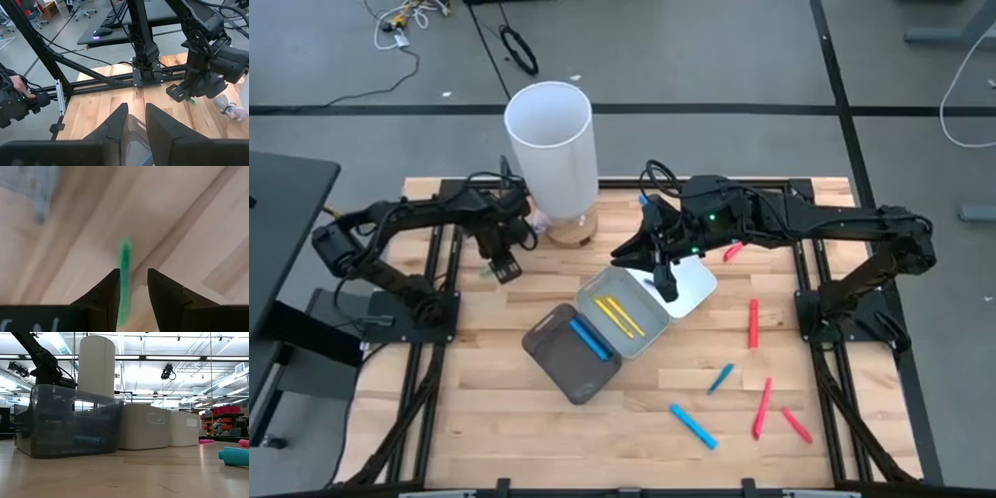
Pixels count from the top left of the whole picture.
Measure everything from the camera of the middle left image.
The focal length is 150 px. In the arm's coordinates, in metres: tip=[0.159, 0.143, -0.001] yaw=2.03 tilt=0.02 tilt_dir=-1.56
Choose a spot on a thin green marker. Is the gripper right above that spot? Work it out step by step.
Thin green marker: at (124, 265)
Where the gripper would land: (133, 264)
Error right in the picture ≈ -0.008 m
Error up in the picture ≈ 0.000 m
Picture right, in the arm's axes = (cos(yaw), sin(yaw)) = (cos(2.03), sin(2.03)) = (-0.443, 0.896)
Picture up, in the arm's axes = (-sin(yaw), cos(yaw)) = (-0.896, -0.443)
Move = error right × picture right + error up × picture up = -0.008 × (-0.443, 0.896) + 0.000 × (-0.896, -0.443) = (0.004, -0.007) m
Target = tip + move = (0.159, 0.143) + (0.004, -0.007) = (0.163, 0.136) m
Length of the move = √(0.004² + (-0.007)²) = 0.008 m
Lined up (within 0.02 m)? 0.008 < 0.02, so yes
